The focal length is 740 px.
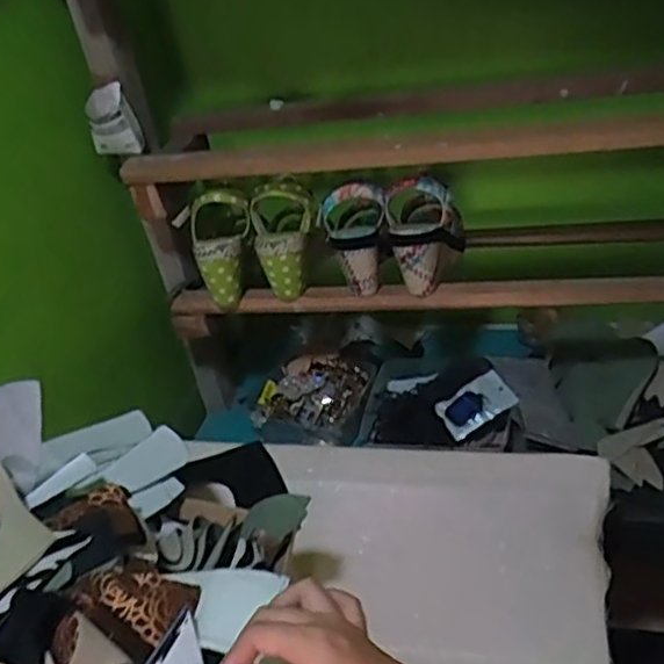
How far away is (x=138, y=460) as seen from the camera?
713 millimetres

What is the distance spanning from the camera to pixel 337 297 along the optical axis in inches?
37.46

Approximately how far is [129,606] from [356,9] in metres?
0.939

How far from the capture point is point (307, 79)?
1.273m

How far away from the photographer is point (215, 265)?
93.3cm

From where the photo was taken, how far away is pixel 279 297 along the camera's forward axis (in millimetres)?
961

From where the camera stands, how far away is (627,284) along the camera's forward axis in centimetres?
87.2

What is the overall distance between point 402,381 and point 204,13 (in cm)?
64.3

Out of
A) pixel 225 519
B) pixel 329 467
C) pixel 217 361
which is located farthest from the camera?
pixel 217 361

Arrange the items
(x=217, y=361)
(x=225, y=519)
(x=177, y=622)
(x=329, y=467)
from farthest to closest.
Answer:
(x=217, y=361), (x=329, y=467), (x=225, y=519), (x=177, y=622)

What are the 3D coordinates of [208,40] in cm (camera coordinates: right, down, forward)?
(-19.6, -46.3, 117.0)

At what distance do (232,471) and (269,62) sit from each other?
0.686 metres

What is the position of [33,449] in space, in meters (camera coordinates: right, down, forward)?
(-0.254, 0.100, 0.630)

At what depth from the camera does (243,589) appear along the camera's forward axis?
1.763ft

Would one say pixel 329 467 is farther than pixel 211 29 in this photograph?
No

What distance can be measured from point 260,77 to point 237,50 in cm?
5.4

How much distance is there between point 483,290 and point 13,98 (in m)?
0.589

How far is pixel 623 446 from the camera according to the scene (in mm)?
947

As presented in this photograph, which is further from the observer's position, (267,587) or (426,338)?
(426,338)

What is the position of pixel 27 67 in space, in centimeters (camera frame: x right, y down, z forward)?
(-35.1, -30.4, 85.3)

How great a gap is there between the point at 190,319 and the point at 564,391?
0.535 meters

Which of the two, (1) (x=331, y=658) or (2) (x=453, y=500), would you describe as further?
(2) (x=453, y=500)

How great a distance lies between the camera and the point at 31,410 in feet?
2.019
